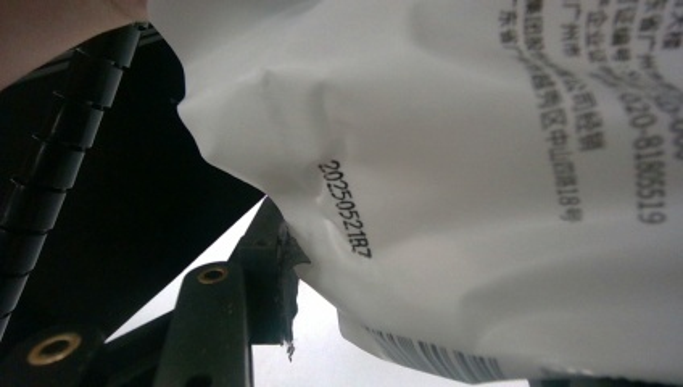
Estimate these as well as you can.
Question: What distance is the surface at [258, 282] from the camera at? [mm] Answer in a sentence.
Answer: Relative to the camera, the surface at [258, 282] sits at a depth of 77 mm.

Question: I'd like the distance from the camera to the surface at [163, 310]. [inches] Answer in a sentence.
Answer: The z-distance from the camera to the surface at [163, 310] is 14.3 in.

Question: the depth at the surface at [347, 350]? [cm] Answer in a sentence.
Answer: The distance between the lens and the surface at [347, 350] is 23.4 cm.

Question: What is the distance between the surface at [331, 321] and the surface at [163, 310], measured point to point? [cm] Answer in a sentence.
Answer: The distance separating the surface at [331, 321] and the surface at [163, 310] is roughly 20.7 cm.

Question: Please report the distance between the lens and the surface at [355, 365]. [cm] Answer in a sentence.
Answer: The surface at [355, 365] is at a depth of 22.2 cm.

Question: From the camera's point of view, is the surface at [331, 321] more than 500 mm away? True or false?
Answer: false

